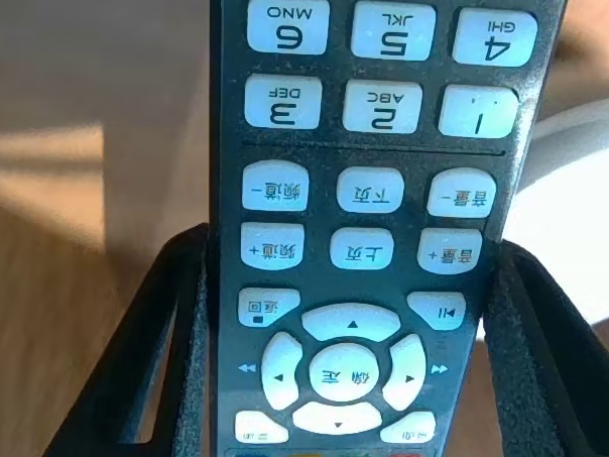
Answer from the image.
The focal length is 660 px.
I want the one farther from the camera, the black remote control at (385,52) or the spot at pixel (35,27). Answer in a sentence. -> When the black remote control at (385,52) and the spot at pixel (35,27) are compared by camera distance, the farther is the spot at pixel (35,27).
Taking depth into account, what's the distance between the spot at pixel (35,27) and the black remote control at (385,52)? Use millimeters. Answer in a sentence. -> The straight-line distance between the spot at pixel (35,27) and the black remote control at (385,52) is 96 mm.
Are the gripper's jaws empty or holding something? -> The jaws are holding an object between them.
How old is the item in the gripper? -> The photo cannot show that.
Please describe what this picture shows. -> A gripper with two black jaws holds a dark remote control with white buttons, which appears upside down above a brown wood-like surface, with a white object partly visible at the right.
